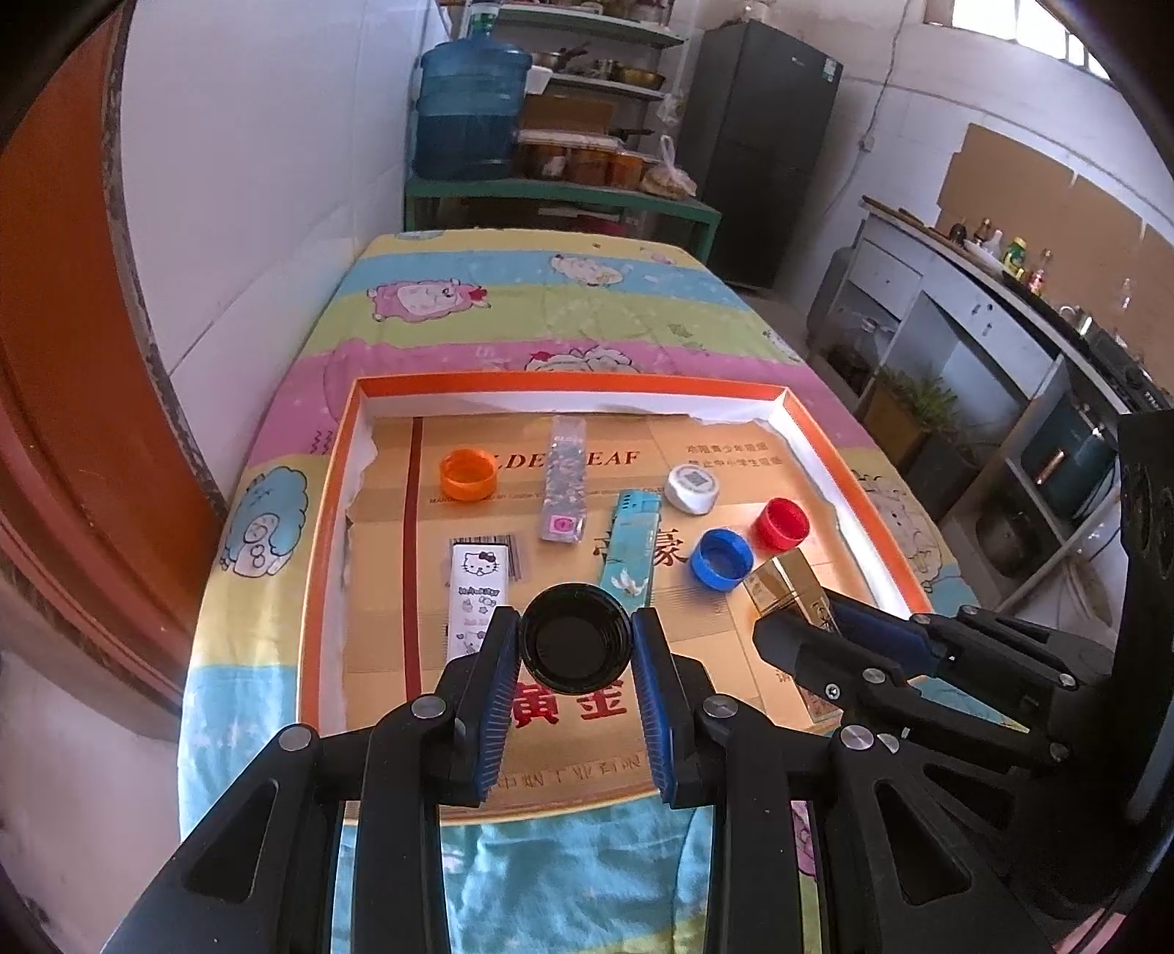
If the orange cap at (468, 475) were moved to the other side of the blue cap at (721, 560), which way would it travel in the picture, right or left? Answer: right
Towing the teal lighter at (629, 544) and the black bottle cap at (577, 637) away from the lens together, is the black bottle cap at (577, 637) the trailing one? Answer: yes
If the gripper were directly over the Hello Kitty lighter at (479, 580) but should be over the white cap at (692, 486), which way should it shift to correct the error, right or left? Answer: right
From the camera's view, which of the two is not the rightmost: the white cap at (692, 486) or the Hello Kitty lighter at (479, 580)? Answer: the Hello Kitty lighter
